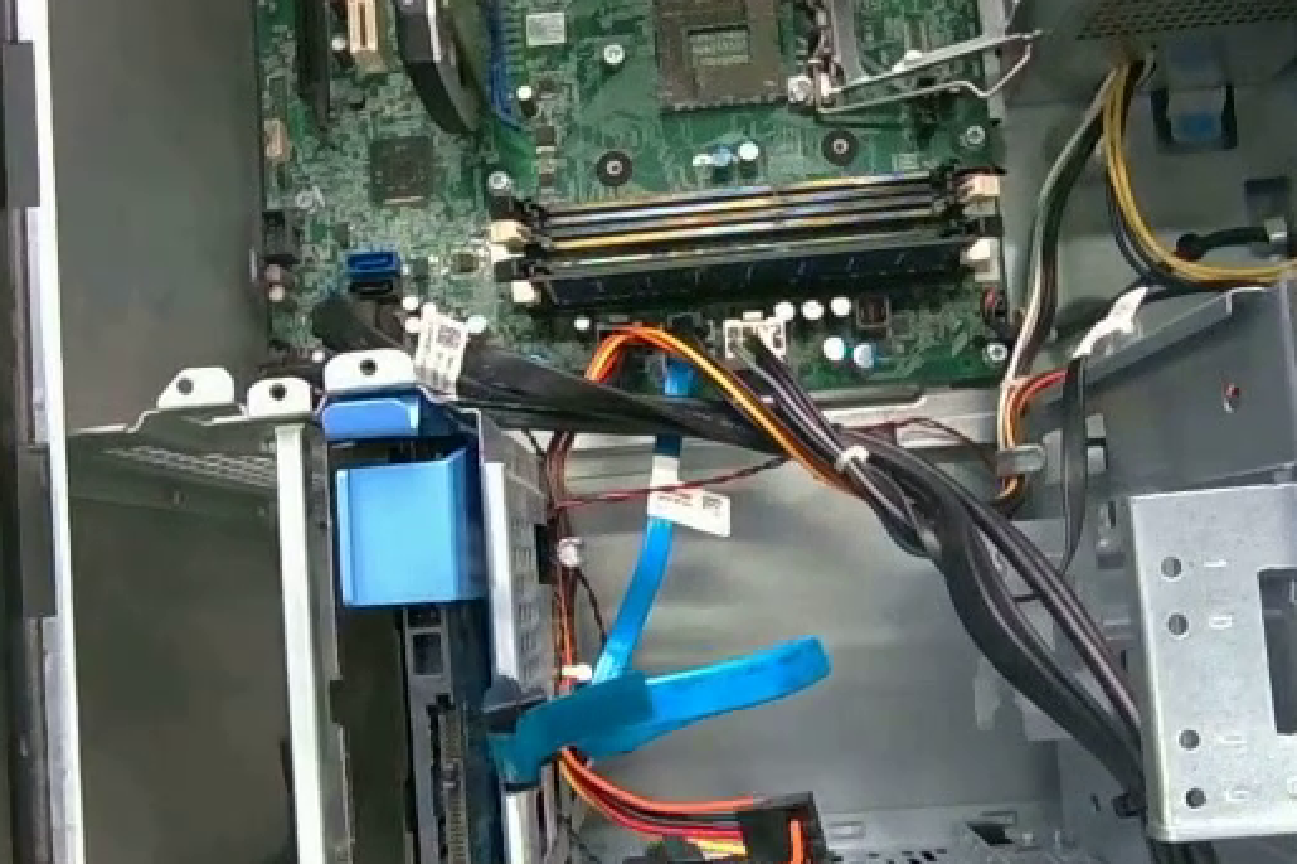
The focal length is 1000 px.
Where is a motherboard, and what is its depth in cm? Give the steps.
Location: (557, 124)
Edges: (265, 149), (998, 149)
Span in pixels = 998 - 265 = 733 px
Physical span: about 24.4 cm
Distance = focal length * physical span / span in pixels = 1000 * 24.4 / 733 = 33.3 cm
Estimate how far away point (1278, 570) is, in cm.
17.3
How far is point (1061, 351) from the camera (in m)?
0.325
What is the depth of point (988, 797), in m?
0.331
